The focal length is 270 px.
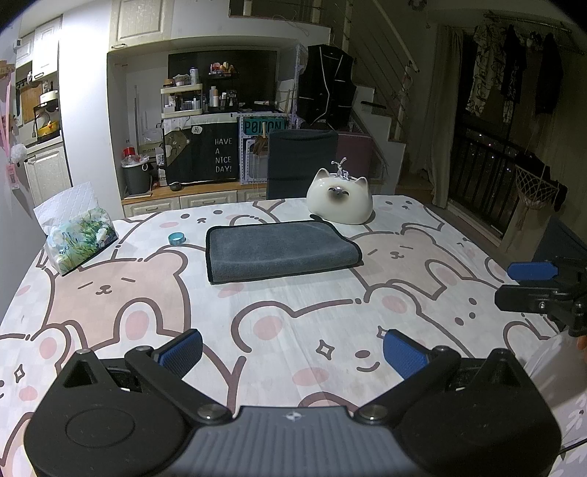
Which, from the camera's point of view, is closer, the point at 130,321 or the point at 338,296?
the point at 130,321

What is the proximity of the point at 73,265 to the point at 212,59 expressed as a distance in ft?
7.224

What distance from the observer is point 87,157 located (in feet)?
5.167

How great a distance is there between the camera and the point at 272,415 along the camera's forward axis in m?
0.059

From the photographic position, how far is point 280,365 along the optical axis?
1.178ft

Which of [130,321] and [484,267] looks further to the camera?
[484,267]

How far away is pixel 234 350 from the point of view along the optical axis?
1.221 ft

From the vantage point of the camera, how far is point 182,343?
11.5cm

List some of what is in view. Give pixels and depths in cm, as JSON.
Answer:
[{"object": "dark grey towel", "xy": [280, 250], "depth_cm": 55.9}, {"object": "tissue pack", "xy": [75, 234], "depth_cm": 46.6}, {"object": "small teal cap", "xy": [176, 239], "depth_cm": 57.3}]

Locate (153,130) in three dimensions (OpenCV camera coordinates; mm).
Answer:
(-1278, -1264, 2049)

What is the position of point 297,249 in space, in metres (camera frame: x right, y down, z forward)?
(0.011, -0.039, 0.567)

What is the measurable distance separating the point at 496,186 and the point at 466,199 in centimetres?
45.7

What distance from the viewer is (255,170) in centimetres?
216.7

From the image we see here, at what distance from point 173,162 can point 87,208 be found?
67.98 inches

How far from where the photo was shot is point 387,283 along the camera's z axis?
20.34 inches

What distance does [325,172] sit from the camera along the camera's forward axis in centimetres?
67.7

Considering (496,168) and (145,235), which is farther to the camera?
(496,168)

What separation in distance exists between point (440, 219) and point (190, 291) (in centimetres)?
75.2
